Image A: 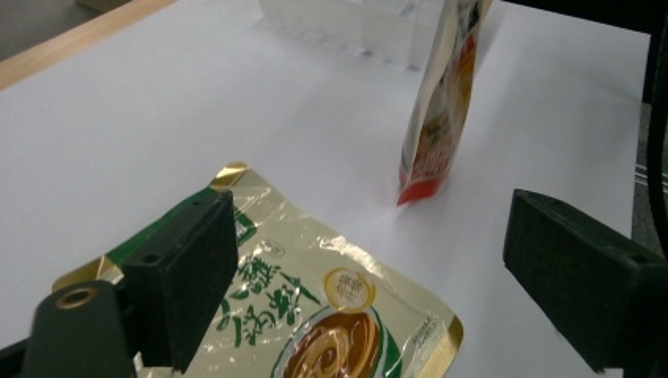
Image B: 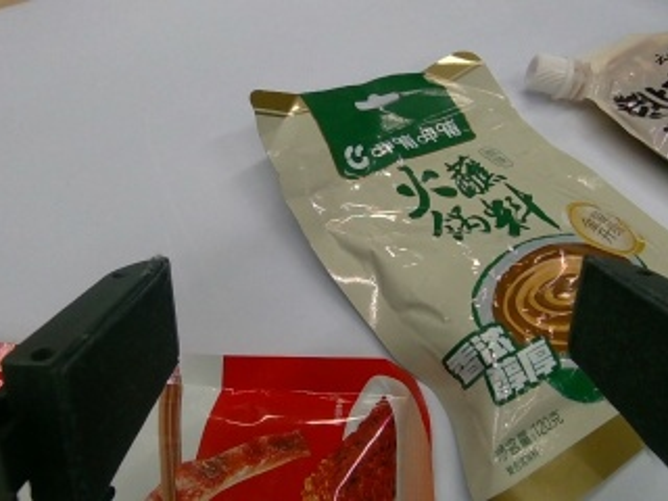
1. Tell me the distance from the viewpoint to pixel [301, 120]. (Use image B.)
19.6 cm
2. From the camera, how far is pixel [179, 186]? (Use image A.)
24.2 cm
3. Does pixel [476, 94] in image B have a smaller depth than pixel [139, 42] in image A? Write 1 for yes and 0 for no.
1
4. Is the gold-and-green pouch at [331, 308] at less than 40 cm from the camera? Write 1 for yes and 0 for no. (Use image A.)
1
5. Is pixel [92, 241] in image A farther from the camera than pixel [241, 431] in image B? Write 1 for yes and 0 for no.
1
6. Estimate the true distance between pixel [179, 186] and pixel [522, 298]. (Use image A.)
23.2 cm
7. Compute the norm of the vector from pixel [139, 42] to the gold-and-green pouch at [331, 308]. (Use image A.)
33.9 cm
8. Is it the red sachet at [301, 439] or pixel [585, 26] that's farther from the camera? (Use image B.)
pixel [585, 26]
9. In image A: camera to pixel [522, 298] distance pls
19.8 cm
